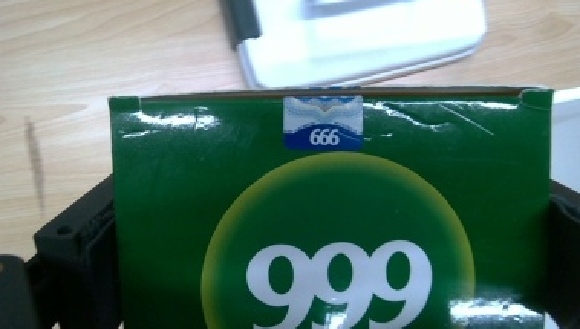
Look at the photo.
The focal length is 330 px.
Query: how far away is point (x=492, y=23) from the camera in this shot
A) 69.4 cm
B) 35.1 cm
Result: B
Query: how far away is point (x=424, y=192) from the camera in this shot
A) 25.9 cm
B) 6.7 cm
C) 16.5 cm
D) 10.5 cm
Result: B
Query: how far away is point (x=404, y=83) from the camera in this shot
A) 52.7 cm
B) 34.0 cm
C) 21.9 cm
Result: B
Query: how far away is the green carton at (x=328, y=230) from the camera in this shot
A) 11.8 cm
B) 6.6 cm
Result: B
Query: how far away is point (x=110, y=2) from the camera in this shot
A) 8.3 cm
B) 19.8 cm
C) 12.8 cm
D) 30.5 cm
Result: D
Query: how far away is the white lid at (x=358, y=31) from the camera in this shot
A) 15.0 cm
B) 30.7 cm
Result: B
